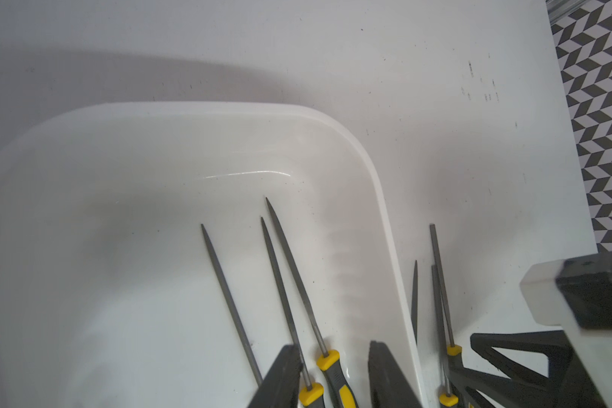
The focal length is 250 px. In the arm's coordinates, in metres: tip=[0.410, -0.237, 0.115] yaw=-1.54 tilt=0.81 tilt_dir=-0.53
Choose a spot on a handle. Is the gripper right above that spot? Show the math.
Handle: pixel (329, 363)
Going straight down, the gripper lands at: (315, 343)
Error right in the image ≈ 0.061 m
Error up in the image ≈ -0.045 m
Image right, in the arm's axes = (cos(yaw), sin(yaw)) = (cos(-1.54), sin(-1.54)) = (0.031, -1.000)
Image up, in the arm's axes = (-sin(yaw), cos(yaw)) = (1.000, 0.031)
Move = error right · image right + error up · image up = 0.061 · (0.031, -1.000) + (-0.045) · (1.000, 0.031) = (-0.043, -0.062) m
New position = tip + move = (0.410, -0.237) + (-0.043, -0.062) = (0.367, -0.299) m
Length of the move = √((-0.043)² + (-0.062)²) = 0.075 m
Lined up (within 0.02 m)? 0.075 ≥ 0.02, so no
